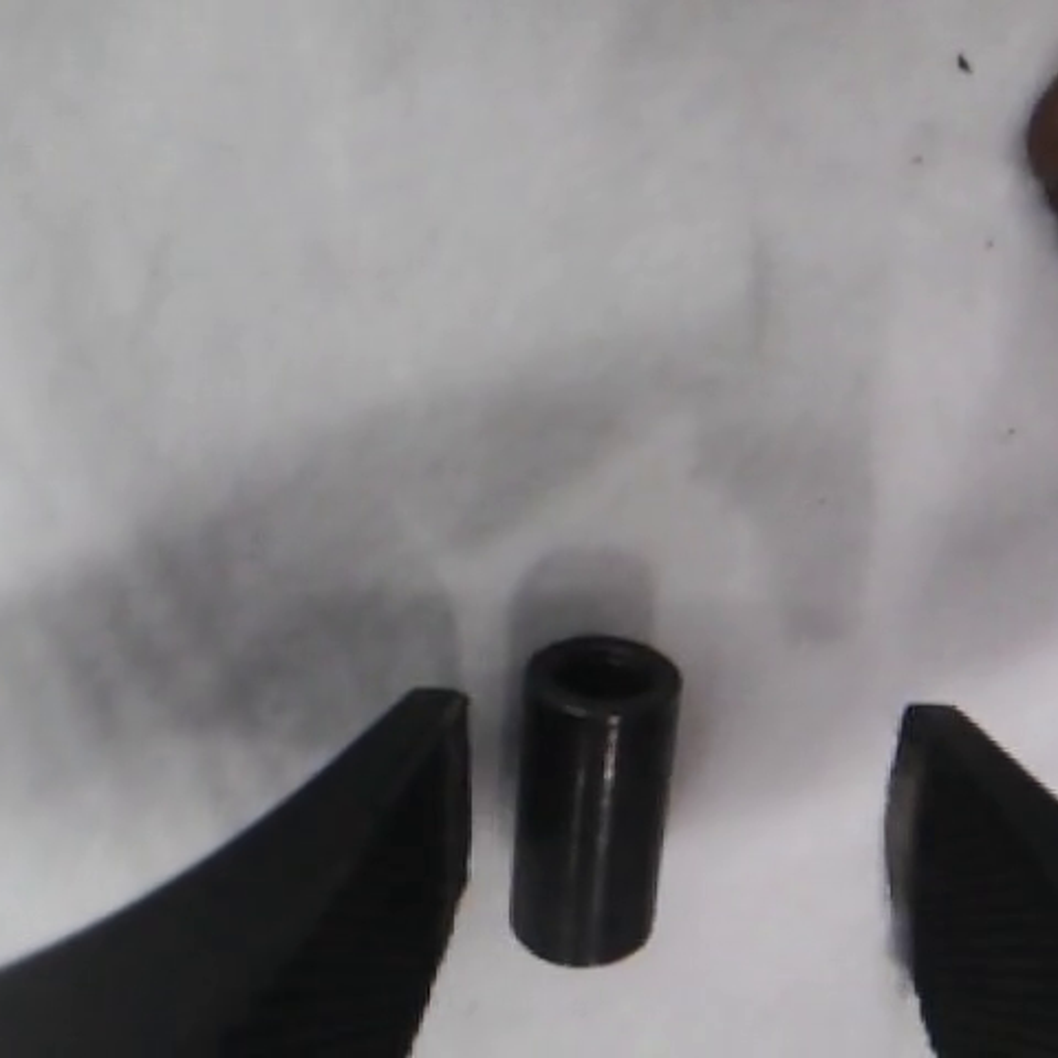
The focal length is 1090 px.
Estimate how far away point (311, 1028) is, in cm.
7.1
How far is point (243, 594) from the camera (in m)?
0.108
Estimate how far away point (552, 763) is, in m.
0.110
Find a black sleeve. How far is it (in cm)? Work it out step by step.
Pixel: (598, 801)
Opposite edges: (571, 966), (607, 636)
Size in the image = √((607 - 571)² + (966 - 636)²) = 332 px
True size ≈ 3.5 cm
Distance = focal length × true size / size in the image = 1090 × 3.5 / 332 = 11.5 cm
